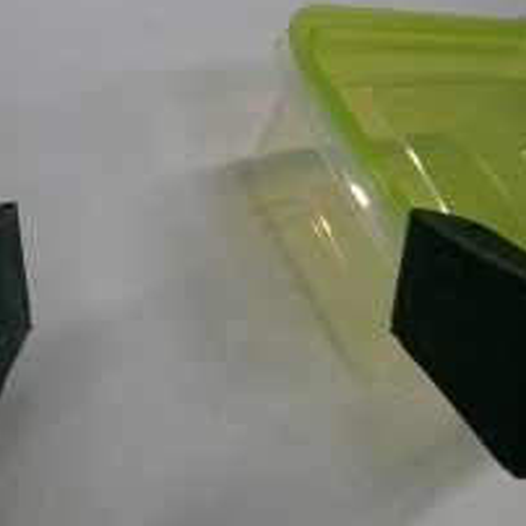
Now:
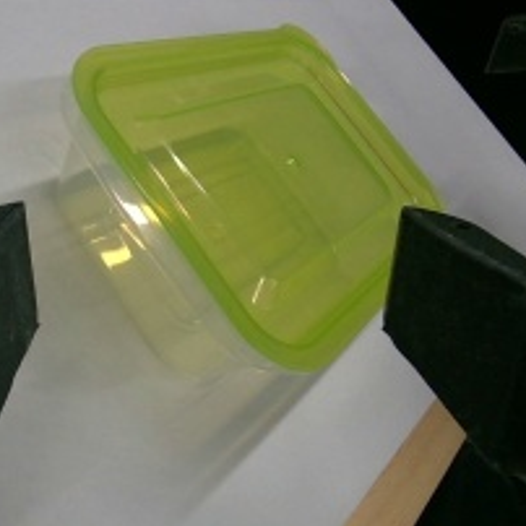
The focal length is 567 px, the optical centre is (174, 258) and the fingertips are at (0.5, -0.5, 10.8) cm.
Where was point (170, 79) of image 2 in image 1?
[393, 54]
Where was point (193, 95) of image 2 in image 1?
[418, 75]
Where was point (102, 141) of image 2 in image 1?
[326, 105]
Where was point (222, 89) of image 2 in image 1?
[450, 75]
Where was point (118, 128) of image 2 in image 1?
[334, 95]
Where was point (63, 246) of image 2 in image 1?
[256, 229]
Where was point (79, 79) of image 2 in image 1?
[295, 32]
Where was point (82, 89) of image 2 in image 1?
[299, 42]
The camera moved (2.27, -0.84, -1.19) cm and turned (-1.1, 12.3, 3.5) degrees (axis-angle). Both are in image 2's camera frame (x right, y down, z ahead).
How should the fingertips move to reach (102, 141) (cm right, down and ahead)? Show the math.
Same point in image 1: (326, 105)
Lens distortion: small
With the camera's turn undone = (326, 105) rotated by (1.1, -12.3, -3.5) degrees = (192, 93)
Shift in x = 192 − 102 = 90 px
Pixels from centre = 192 − 174 = 18 px
Depth = (focal length × move right − pixels from centre × move ahead) / shift = (567 × 2.27 − 18 × (-1.19)) / 90 = (1287.09 − (-21.42)) / 90 = 1308.51 / 90 = 14.5 cm
Right of the camera = (x − centre x) × depth / focal length = (102 − 174) × 14.5 / 567 = -1.8 cm
Down from the camera = (y − centre y) × depth / focal length = (141 − 258) × 14.5 / 567 = -3.0 cm
From the fingertips = (right, down, depth) − fingertips = (-1.8, -3.0, 14.5) − (0.5, -0.5, 10.8) = (-2.3, -2.5, 3.7) cm
Between the fingers? no
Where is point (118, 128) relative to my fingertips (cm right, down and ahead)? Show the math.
Same point in image 1: (334, 95)
Lens distortion: small
With the camera's turn undone = (334, 95) rotated by (1.1, -12.3, -3.5) degrees = (199, 83)
Shift in x = 199 − 118 = 81 px
Pixels from centre = 199 − 174 = 25 px
Depth = (focal length × move right − pixels from centre × move ahead) / shift = (567 × 2.27 − 25 × (-1.19)) / 81 = (1287.09 − (-29.75)) / 81 = 1316.84 / 81 = 16.3 cm
Right of the camera = (x − centre x) × depth / focal length = (118 − 174) × 16.3 / 567 = -1.6 cm
Down from the camera = (y − centre y) × depth / focal length = (128 − 258) × 16.3 / 567 = -3.7 cm
From the fingertips = (right, down, depth) − fingertips = (-1.6, -3.7, 16.3) − (0.5, -0.5, 10.8) = (-2.1, -3.2, 5.5) cm
Between the fingers? no
